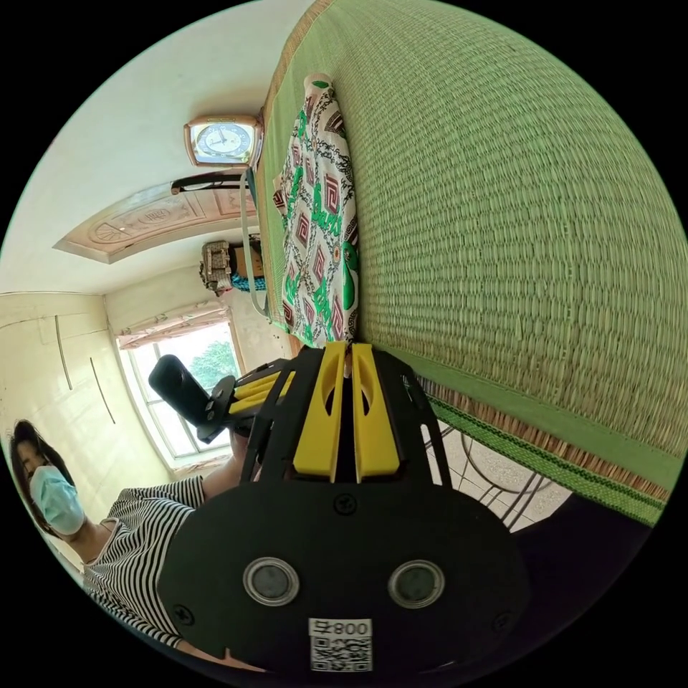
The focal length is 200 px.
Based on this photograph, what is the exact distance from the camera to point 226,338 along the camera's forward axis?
9.203 feet

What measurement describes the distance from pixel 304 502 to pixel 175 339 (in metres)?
3.596

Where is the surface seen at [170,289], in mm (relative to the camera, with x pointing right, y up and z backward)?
(-2575, 866, -2167)

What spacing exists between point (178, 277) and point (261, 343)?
1.636m

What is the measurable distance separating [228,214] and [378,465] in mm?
2235

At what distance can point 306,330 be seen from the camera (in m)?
0.329

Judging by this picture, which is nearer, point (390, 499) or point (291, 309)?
point (390, 499)

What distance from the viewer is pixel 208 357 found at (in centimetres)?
277.5

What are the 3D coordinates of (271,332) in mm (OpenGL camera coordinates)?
(-1180, 261, -2975)

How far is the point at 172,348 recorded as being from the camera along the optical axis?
8.106ft

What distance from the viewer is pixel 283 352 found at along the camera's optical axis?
3136 millimetres

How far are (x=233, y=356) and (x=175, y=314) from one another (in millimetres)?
1124

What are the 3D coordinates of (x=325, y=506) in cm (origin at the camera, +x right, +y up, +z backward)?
(-0.6, -4.1, -4.3)

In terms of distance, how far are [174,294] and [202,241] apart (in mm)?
1136

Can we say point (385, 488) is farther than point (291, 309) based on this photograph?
No

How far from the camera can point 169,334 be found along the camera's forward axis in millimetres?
2262

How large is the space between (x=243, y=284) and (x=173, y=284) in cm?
123.0

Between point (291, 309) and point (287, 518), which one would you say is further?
point (291, 309)

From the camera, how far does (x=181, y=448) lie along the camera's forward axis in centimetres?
289.4

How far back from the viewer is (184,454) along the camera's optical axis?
9.678 feet

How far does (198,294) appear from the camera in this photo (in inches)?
94.00
